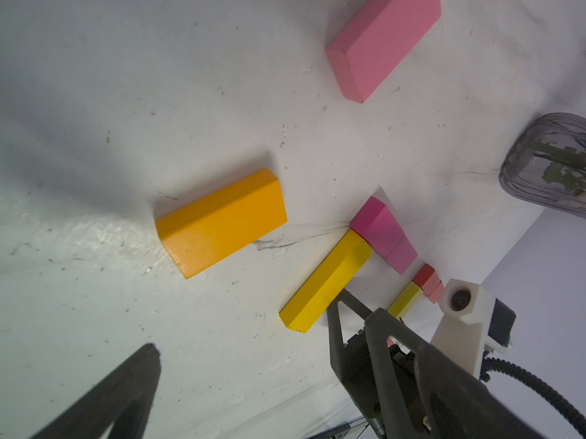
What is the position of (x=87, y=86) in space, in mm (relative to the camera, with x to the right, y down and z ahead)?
(-67, -41, 83)

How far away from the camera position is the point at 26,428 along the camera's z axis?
0.134 meters

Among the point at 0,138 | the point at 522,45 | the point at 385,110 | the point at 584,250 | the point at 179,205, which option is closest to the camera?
the point at 0,138

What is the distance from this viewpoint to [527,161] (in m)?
0.310

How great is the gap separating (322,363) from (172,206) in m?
0.277

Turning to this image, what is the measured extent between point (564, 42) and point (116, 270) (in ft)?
1.373

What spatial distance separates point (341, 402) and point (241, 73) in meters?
0.525

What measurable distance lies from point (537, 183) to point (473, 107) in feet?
0.573

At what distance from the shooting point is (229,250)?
13.1 cm

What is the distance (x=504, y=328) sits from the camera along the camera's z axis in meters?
0.217

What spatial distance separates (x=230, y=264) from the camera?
0.156 m

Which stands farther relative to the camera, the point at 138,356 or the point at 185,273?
the point at 185,273

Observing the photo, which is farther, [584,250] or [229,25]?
[584,250]

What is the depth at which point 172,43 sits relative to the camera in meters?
0.089

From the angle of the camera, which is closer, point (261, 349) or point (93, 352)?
point (93, 352)

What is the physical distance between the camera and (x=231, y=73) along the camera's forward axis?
104mm

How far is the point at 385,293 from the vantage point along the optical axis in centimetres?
32.4

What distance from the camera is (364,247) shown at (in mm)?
207

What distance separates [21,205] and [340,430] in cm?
67.7

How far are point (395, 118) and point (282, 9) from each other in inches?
4.01

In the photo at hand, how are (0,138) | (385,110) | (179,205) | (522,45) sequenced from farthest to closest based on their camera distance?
(522,45) → (385,110) → (179,205) → (0,138)

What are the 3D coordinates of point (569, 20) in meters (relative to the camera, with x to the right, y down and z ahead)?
(0.258, -0.174, 0.237)

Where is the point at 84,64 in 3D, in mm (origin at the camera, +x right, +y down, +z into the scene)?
(-66, -46, 80)
